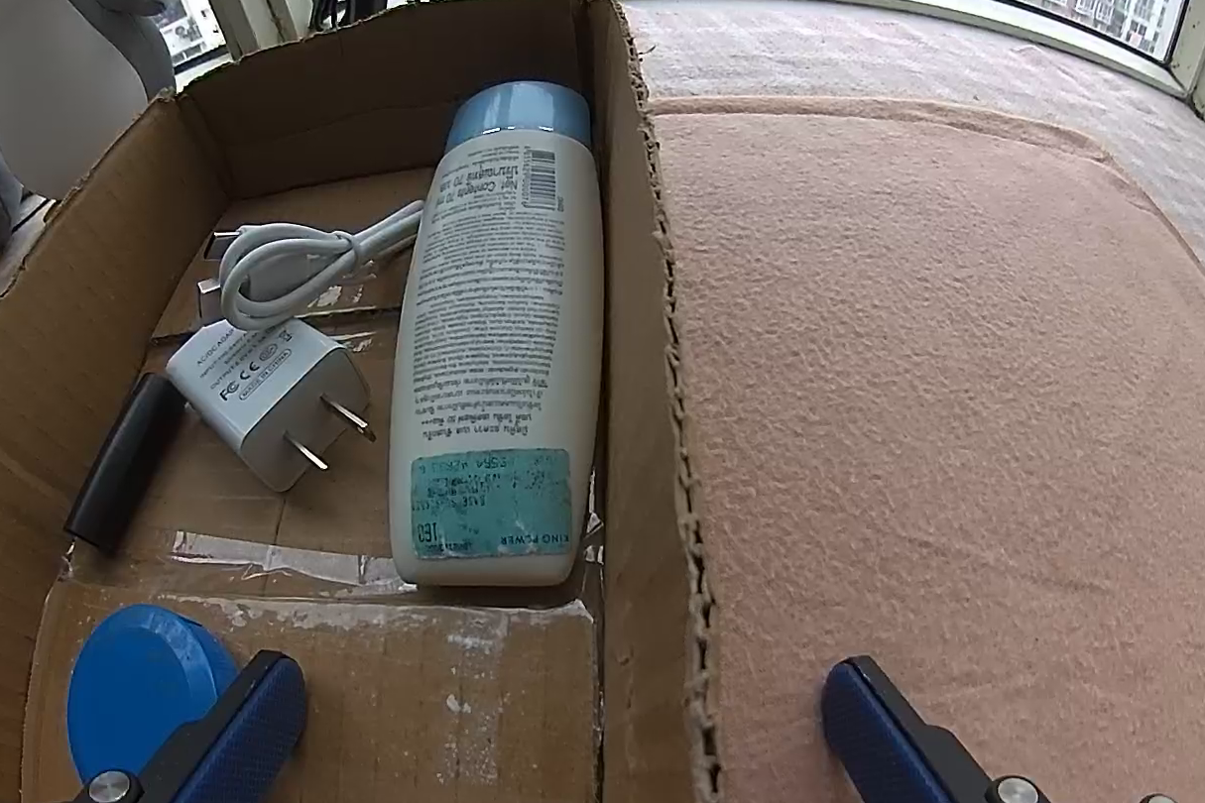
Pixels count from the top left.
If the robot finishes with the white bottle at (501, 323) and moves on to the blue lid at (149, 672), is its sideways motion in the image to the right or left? Left
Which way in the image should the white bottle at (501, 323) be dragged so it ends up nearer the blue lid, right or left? Left
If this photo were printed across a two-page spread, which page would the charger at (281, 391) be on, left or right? Left
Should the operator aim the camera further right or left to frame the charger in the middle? Left
